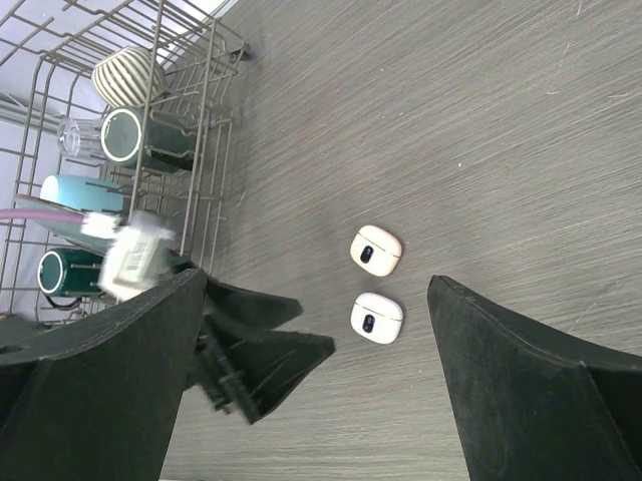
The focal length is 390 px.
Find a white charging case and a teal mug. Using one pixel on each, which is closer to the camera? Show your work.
White charging case: pixel (377, 316), depth ≈ 38.6 cm
Teal mug: pixel (67, 270), depth ≈ 62.3 cm
Compare the depths: 38.6 < 62.3
Closer: white charging case
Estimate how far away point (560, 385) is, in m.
0.068
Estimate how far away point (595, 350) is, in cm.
8.1
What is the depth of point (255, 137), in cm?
55.8
